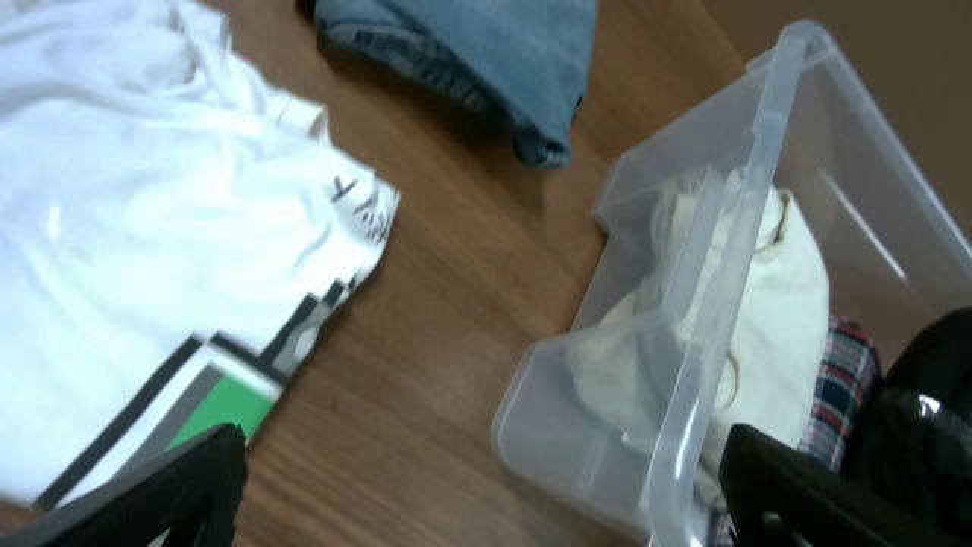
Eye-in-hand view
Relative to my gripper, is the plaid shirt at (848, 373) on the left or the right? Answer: Right!
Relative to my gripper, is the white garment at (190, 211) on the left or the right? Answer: Left!
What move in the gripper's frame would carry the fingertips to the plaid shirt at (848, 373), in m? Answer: It's 0.261 m to the right, 0.146 m down and 0.215 m forward.
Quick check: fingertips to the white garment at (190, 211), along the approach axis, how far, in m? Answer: It's 0.110 m.
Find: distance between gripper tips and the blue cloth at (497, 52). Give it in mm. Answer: 217 mm in a straight line.
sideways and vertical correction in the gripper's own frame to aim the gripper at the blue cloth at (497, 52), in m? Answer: To center the blue cloth at (497, 52) on the tool axis, the gripper moves 0.005 m to the right and 0.064 m up.
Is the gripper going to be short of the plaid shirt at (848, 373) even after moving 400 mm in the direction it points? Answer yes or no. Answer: no
